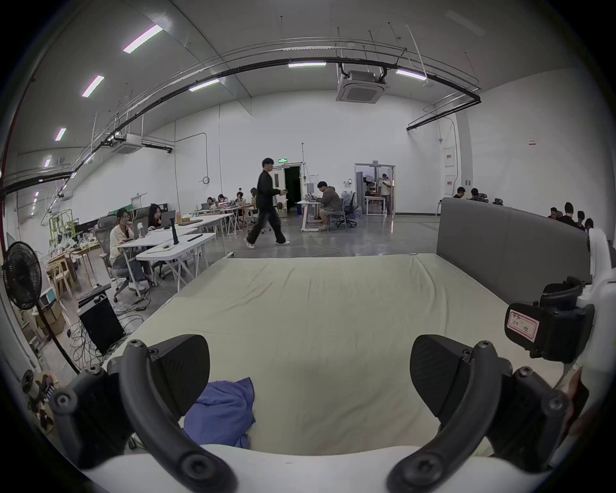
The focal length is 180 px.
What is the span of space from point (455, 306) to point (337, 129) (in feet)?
23.933

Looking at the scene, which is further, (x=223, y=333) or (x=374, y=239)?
(x=374, y=239)

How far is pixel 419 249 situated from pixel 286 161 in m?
5.683

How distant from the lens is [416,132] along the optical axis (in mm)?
5834

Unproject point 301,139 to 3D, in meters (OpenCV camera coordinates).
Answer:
(-0.284, -4.172, 6.298)

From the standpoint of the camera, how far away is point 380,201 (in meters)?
7.055

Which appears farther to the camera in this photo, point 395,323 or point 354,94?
point 354,94

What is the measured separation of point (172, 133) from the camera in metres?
6.122

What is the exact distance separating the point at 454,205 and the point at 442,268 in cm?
49.7

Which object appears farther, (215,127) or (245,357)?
(215,127)

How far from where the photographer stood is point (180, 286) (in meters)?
1.290

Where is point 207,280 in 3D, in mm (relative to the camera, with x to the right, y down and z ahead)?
(-711, 233, 1147)

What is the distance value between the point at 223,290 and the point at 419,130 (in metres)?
8.785

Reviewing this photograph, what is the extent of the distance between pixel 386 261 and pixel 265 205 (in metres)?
2.629

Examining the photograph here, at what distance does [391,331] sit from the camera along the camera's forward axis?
639 mm

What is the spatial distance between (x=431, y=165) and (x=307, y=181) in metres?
5.414

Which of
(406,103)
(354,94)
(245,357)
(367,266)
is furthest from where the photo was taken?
(406,103)

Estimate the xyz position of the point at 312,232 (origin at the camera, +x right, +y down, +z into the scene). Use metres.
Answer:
(0.092, -0.388, 4.709)

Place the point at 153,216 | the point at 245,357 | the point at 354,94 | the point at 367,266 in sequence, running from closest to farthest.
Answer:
the point at 245,357 < the point at 367,266 < the point at 153,216 < the point at 354,94

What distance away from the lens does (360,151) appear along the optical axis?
20.762 feet

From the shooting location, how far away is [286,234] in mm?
4602

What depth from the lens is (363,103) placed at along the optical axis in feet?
18.578

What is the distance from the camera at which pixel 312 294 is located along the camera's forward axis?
0.962 m
